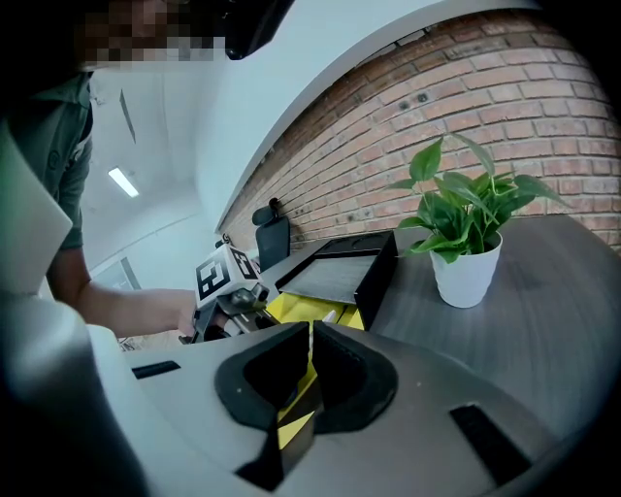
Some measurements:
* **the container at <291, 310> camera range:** 310 millimeters.
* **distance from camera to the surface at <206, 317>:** 137 millimeters.
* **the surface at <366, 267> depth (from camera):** 262 millimeters.
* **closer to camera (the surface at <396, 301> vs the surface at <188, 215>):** The surface at <396, 301>.
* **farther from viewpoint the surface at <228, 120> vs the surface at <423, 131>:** The surface at <228, 120>.
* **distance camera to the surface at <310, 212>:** 860 millimeters.
